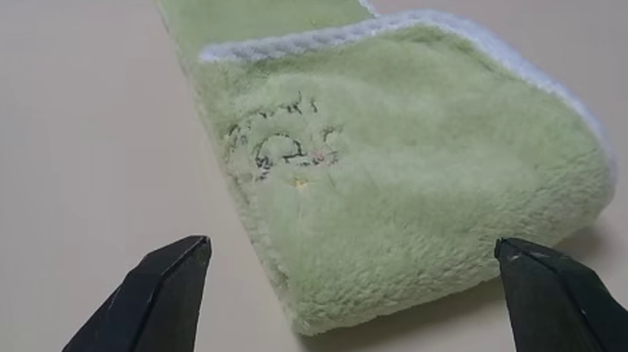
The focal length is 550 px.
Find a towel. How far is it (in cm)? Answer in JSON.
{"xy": [386, 143], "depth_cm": 16.8}
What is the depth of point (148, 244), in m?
0.20
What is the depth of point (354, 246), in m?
0.14
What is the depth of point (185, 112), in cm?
25.5
